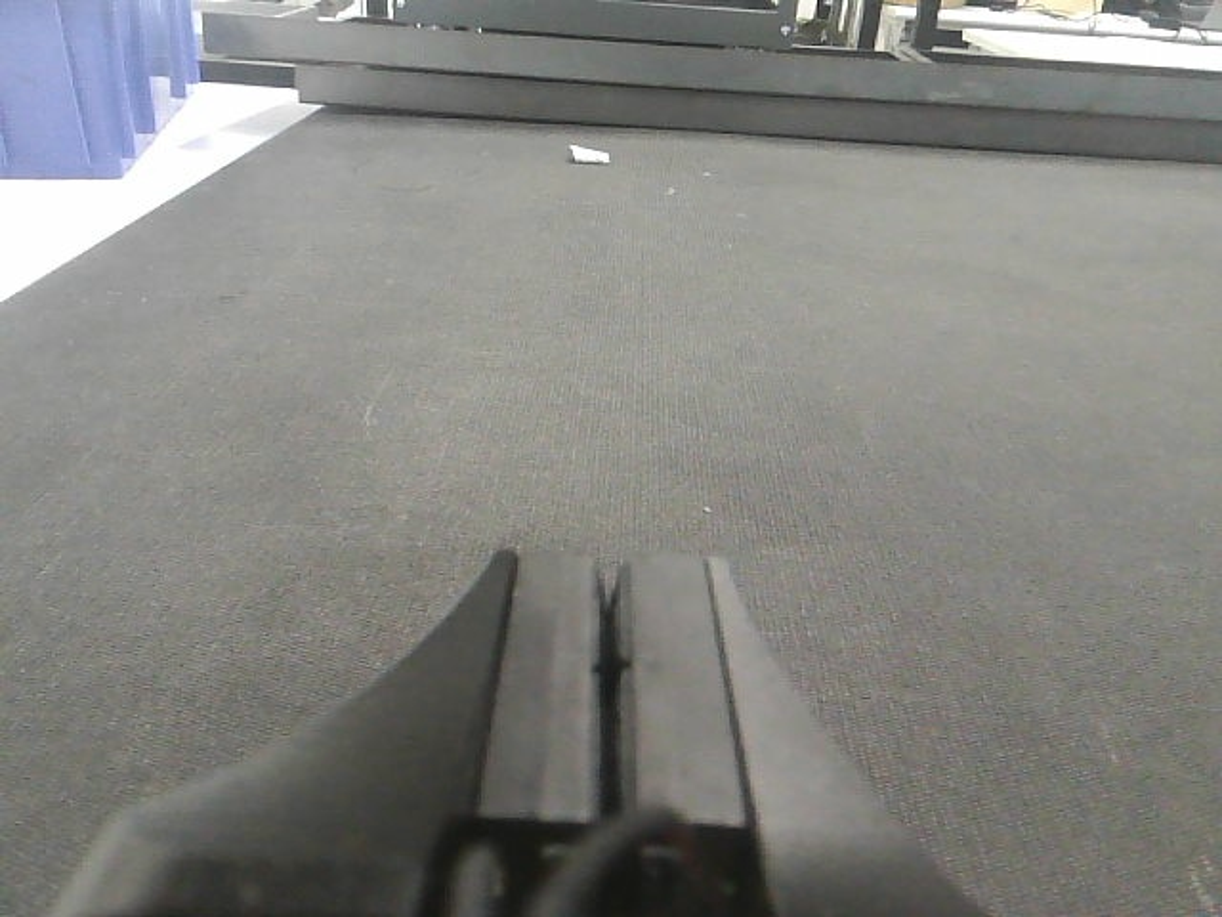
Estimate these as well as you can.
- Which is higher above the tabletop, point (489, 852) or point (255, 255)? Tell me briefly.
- Point (489, 852) is higher.
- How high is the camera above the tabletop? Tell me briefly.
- It's 19.9 cm up.
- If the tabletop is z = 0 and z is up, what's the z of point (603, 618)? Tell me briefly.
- Its height is 13.1 cm.
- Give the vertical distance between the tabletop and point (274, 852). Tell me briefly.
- It's 14.3 cm up.
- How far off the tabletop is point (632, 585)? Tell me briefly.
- Its height is 13.1 cm.
